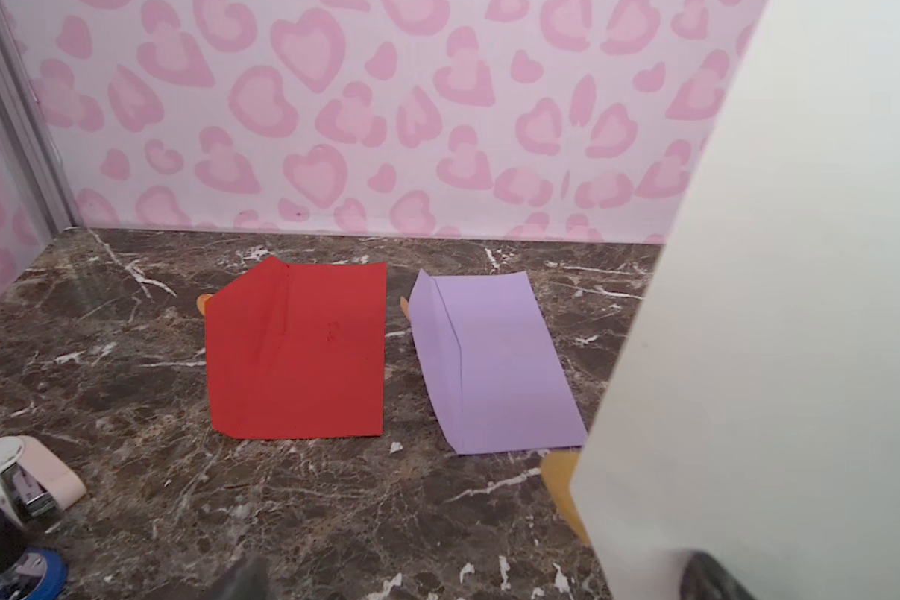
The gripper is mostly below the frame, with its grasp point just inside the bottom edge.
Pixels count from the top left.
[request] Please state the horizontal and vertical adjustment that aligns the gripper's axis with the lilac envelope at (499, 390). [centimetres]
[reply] right by 2.5 cm, down by 17.8 cm
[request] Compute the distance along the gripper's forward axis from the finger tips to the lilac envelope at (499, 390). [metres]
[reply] 0.294 m
